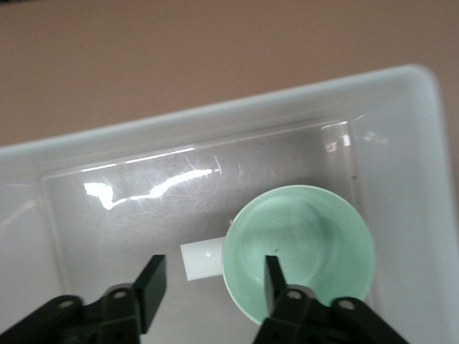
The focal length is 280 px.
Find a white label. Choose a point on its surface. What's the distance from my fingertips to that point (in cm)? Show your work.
Where the fingertips would meet: pixel (214, 280), depth ~ 16.4 cm
White label: pixel (203, 259), depth ~ 26.5 cm
Ahead = object depth - fingertip depth = 26.5 - 16.4 = 10.1 cm
Right of the fingertips ~ -1.7 cm
Down from the fingertips ~ 1.8 cm
Straight-line distance = sqrt(ahead**2 + right**2 + down**2) = sqrt(10.1**2 + (-1.7)**2 + 1.8**2) = 10.4 cm
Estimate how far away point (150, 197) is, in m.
0.26
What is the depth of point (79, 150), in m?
0.20
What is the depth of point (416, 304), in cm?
21.0
